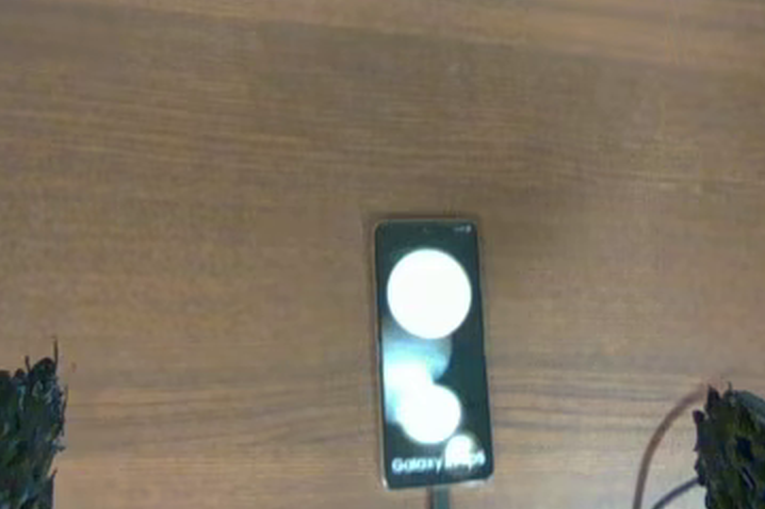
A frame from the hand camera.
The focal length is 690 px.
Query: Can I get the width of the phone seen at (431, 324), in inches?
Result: About 2.8 in.
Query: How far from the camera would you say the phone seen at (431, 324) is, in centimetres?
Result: About 44.6 cm.
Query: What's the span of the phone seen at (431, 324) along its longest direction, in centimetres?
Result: About 16.5 cm.
